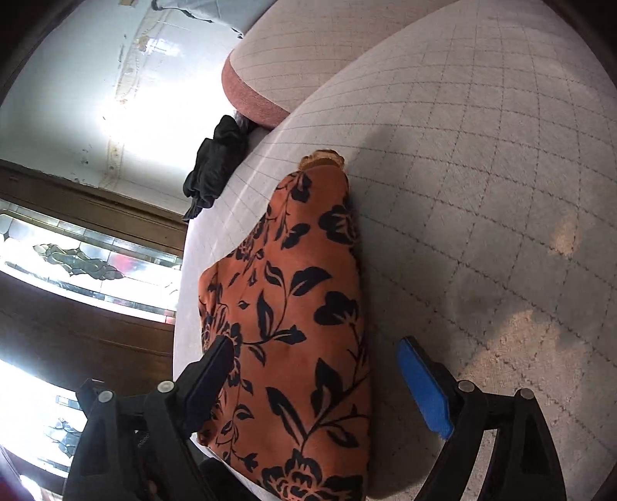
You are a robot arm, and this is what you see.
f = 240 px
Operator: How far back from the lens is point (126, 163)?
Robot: 82.9 cm
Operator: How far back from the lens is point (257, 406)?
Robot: 15.7 cm
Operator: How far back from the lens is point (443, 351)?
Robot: 12.2 cm
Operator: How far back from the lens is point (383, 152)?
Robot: 20.1 cm
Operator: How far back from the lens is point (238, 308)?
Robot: 21.8 cm
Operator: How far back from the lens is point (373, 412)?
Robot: 14.2 cm
